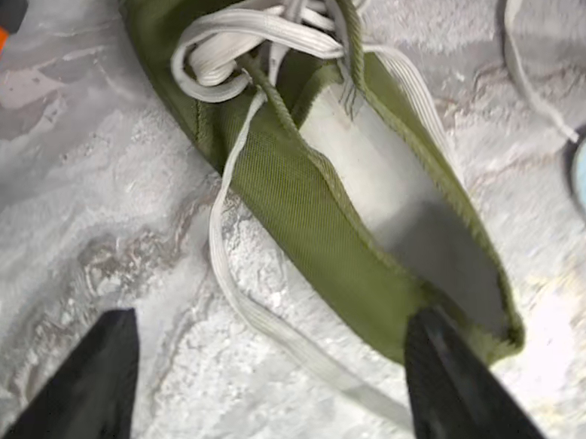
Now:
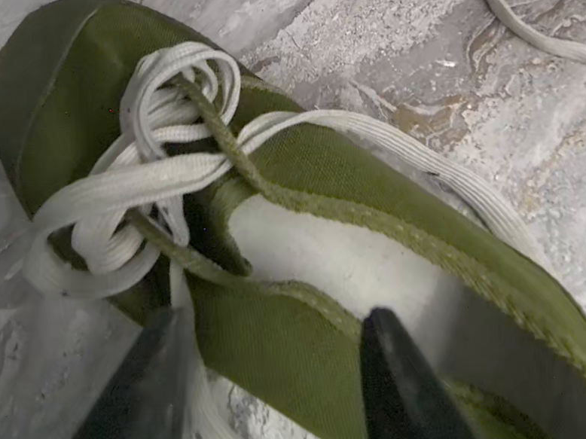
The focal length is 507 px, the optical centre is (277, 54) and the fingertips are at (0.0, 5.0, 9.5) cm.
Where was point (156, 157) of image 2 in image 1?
[296, 22]
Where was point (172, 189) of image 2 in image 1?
[306, 47]
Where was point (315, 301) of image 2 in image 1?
[328, 176]
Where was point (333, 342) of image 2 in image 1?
[333, 205]
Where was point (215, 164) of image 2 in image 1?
[333, 47]
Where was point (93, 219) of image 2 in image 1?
[243, 36]
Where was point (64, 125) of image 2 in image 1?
out of view
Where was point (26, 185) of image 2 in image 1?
out of view
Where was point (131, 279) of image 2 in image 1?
[220, 96]
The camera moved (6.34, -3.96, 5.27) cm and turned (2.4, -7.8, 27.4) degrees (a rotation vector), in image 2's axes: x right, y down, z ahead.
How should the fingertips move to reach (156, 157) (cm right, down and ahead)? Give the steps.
Same point in image 1: (296, 22)
Lens distortion: small
With the camera's turn undone = (296, 22) rotated by (-2.4, 7.8, -27.4) degrees = (351, 21)
Parallax in x = 351 - 156 = 195 px
Pixels from centre = 351 - 277 = 74 px
Depth = (focal length * move right - pixels from centre * move ahead) / parallax = (507 * 6.34 - 74 * 5.27) / 195 = (3214.38 - 389.98) / 195 = 2824.4 / 195 = 14.5 cm
Right of the camera ≈ -3.5 cm
Down from the camera ≈ 2.8 cm
Offset = (right, down, depth) - fingertips = (-3.5, 2.8, 14.5) - (0.0, 5.0, 9.5) = (-3.5, -2.2, 5.0) cm
Would the fingertips close on that exact spot? no
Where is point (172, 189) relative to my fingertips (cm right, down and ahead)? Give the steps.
Same point in image 1: (306, 47)
Lens distortion: small
With the camera's turn undone = (306, 47) rotated by (-2.4, 7.8, -27.4) degrees = (372, 38)
Parallax in x = 372 - 172 = 200 px
Pixels from centre = 372 - 277 = 95 px
Depth = (focal length * move right - pixels from centre * move ahead) / parallax = (507 * 6.34 - 95 * 5.27) / 200 = (3214.38 - 500.65) / 200 = 2713.73 / 200 = 13.6 cm
Right of the camera ≈ -2.8 cm
Down from the camera ≈ 3.4 cm
Offset = (right, down, depth) - fingertips = (-2.8, 3.4, 13.6) - (0.0, 5.0, 9.5) = (-2.8, -1.6, 4.1) cm
Would the fingertips close on that exact spot? no
